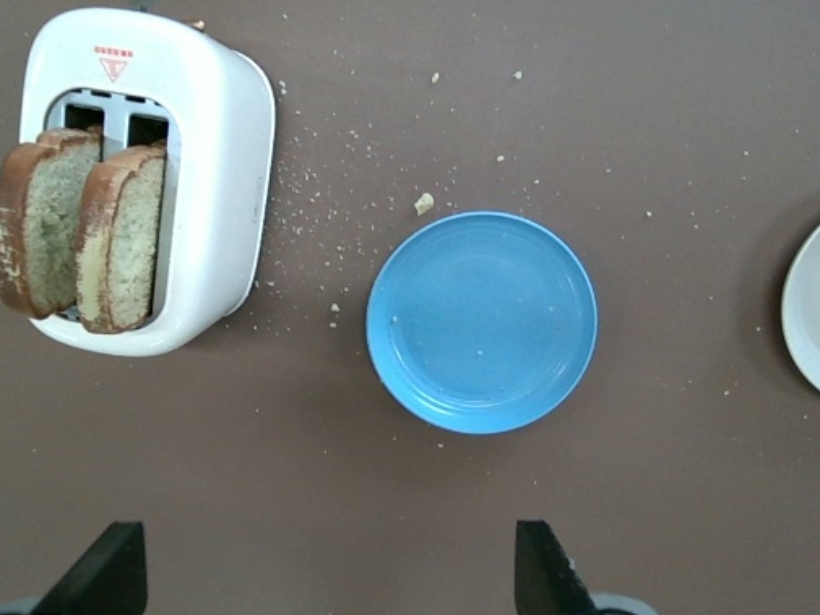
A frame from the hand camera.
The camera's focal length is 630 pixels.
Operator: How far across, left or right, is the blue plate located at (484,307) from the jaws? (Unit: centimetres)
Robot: right 10.9
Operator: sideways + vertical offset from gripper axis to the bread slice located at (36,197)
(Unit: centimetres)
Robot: left 17.4, up 10.1
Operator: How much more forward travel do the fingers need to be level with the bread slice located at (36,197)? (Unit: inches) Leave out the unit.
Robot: 7.4
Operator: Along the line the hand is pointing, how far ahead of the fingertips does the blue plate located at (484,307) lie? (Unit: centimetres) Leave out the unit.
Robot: 39.7
